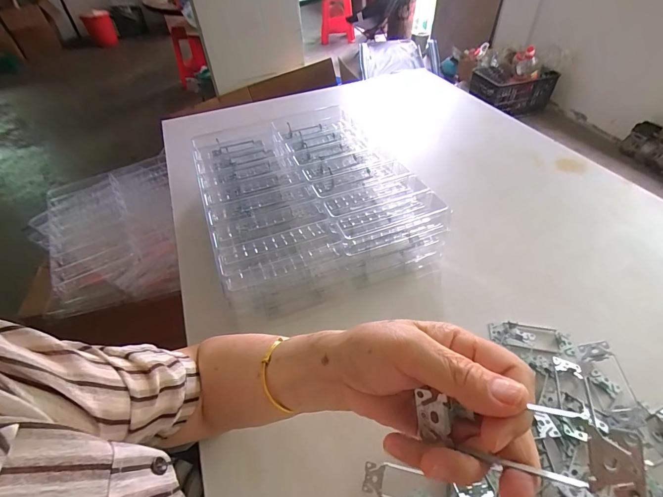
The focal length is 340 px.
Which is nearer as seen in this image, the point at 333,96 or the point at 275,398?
the point at 275,398

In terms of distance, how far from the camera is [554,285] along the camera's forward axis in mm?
538

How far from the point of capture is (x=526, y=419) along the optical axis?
0.176 metres

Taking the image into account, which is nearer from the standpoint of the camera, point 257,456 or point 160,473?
point 160,473

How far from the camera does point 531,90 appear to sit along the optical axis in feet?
6.950

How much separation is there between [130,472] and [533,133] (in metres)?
1.007

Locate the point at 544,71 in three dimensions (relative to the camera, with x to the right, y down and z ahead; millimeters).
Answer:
(1292, -1078, 2066)

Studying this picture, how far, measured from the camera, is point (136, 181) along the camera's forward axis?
1026mm

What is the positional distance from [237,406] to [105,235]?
2.332 feet

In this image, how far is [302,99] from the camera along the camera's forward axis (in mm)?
1134

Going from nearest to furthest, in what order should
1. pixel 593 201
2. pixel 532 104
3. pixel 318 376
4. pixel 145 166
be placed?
pixel 318 376, pixel 593 201, pixel 145 166, pixel 532 104

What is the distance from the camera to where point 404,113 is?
1.229 meters

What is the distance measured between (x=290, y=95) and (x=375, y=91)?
31.6 centimetres

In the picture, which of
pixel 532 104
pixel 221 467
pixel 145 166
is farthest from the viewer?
pixel 532 104

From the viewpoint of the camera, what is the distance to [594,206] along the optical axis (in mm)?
639

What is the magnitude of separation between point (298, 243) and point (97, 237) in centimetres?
62.7

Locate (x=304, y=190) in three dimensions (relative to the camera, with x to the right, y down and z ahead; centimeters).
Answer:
(-4.7, -10.0, 58.6)

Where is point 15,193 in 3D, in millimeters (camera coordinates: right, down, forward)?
(-1931, -337, 2074)

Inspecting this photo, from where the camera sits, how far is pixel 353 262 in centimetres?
49.3

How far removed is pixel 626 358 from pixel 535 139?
574 millimetres

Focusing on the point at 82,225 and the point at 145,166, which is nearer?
the point at 82,225

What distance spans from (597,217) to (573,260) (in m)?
0.132

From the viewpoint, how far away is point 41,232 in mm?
888
